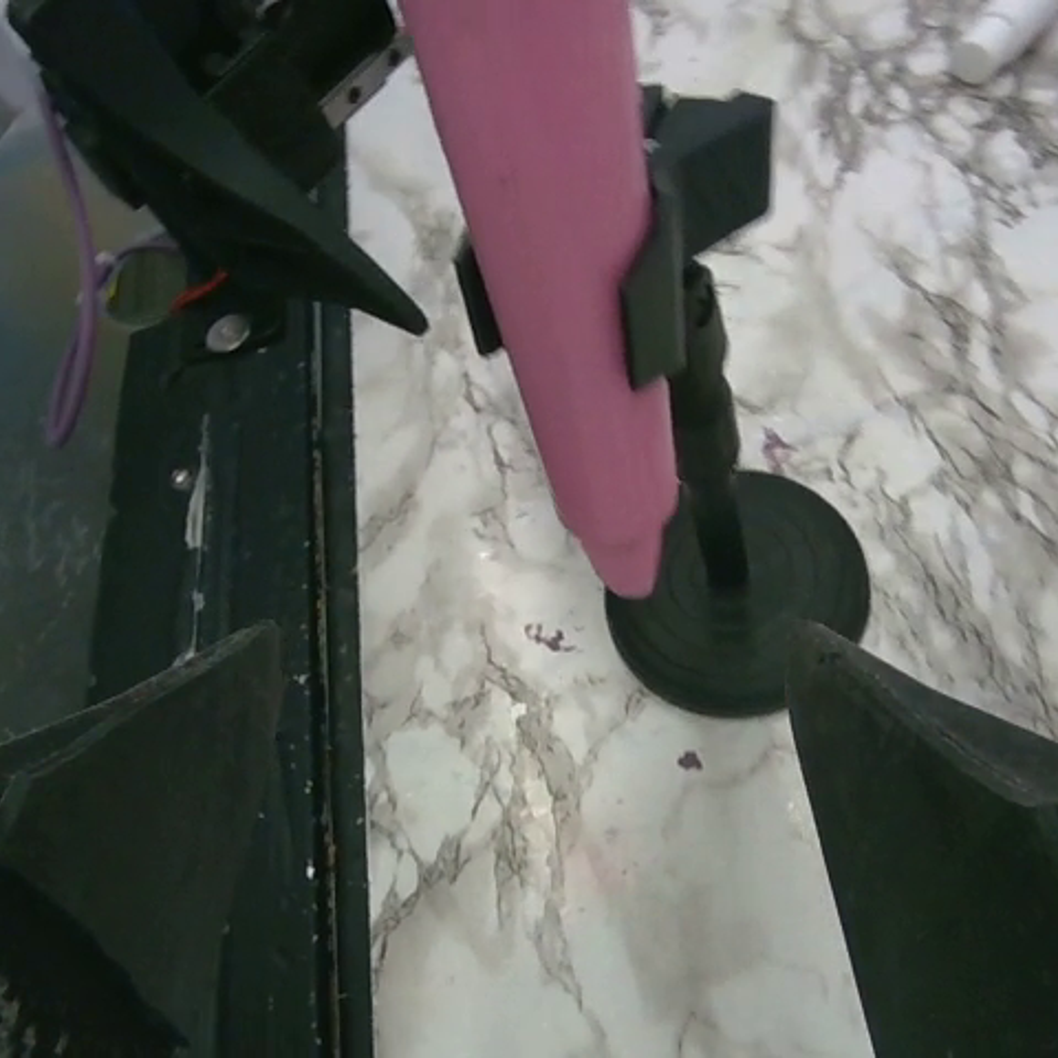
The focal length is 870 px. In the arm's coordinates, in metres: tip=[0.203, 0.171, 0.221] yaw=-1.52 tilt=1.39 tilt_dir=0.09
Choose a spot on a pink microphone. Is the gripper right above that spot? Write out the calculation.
Pink microphone: pixel (534, 82)
Spot straight below the gripper: (679, 854)
Gap right in the picture: about 0.018 m (measured parallel to the ground, though from here the point appears left of the landing spot)
Gap up in the picture: about 0.060 m
Picture right, in the arm's axes = (cos(yaw), sin(yaw)) = (cos(-1.52), sin(-1.52)) = (0.051, -0.999)
Picture up, in the arm's axes = (-sin(yaw), cos(yaw)) = (0.999, 0.051)
Move = gap right * picture right + gap up * picture up = 0.018 * (0.051, -0.999) + 0.060 * (0.999, 0.051) = (0.061, -0.015) m
Goal = tip + move = (0.203, 0.171) + (0.061, -0.015) = (0.264, 0.156) m
Distance to move = sqrt(0.061^2 + (-0.015)^2) = 0.063 m
Lined up (within 0.02 m)? 0.063 >= 0.02, so no
